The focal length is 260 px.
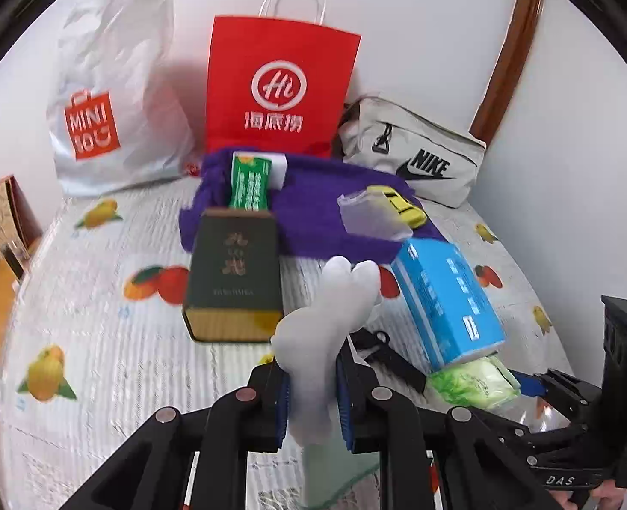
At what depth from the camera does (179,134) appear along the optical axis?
0.344 meters

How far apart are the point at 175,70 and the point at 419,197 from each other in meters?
0.560

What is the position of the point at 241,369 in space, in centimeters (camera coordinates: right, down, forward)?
(-6.4, 10.0, 20.9)

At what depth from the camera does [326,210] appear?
0.393 metres

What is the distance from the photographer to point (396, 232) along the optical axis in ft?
1.144

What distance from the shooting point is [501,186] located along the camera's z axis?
0.605m

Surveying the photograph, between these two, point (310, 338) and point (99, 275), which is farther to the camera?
point (99, 275)

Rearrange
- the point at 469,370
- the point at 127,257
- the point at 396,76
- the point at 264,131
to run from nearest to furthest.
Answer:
1. the point at 469,370
2. the point at 127,257
3. the point at 264,131
4. the point at 396,76

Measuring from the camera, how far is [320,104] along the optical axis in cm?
38.5

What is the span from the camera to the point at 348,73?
353 mm

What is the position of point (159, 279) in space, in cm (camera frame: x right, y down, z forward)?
(-16.7, 2.4, 24.9)

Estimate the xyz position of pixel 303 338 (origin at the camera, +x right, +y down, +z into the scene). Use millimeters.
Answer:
(-4, 31, 94)

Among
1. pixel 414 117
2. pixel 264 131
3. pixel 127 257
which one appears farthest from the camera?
pixel 414 117

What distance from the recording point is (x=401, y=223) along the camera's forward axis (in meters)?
0.359

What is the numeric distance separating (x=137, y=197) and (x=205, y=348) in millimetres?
272

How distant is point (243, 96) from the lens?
352mm

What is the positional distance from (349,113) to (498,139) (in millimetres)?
480

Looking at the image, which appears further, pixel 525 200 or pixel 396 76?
pixel 525 200

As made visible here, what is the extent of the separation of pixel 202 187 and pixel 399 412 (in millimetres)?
326

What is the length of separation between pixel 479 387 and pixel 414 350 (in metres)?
0.104

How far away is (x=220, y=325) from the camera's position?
19.7cm

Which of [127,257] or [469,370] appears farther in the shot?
[127,257]

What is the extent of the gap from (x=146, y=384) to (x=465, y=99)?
88.9 cm
